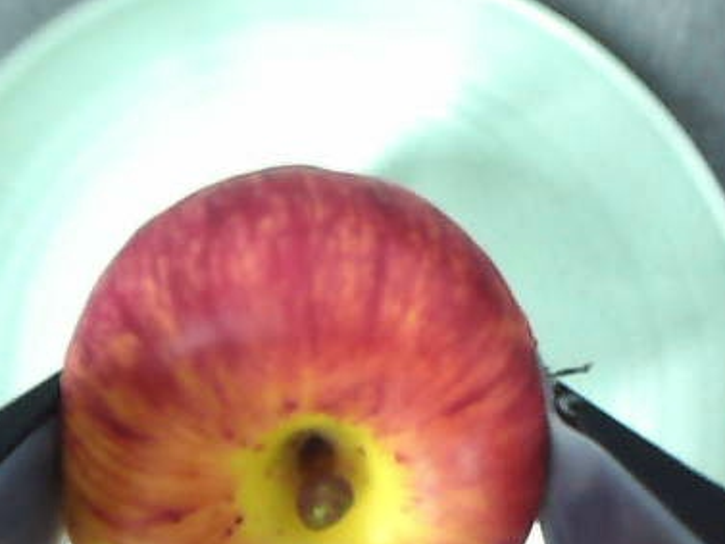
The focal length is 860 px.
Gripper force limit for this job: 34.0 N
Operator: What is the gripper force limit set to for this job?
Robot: The gripper force limit is 34.0 N.
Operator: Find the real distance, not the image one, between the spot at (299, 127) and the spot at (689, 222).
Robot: Just about 3.5 inches.
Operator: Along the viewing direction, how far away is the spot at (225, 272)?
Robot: The depth is 4.1 inches.
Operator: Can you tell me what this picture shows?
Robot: A gripper is holding a red and yellow apple in front of a pale, greenish-white round dish.
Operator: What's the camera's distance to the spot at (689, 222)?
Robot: About 7.2 inches from the camera.
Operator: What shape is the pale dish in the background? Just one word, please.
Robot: Round
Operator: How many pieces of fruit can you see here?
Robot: There is one piece of fruit.
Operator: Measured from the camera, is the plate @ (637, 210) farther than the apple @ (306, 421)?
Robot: Yes.
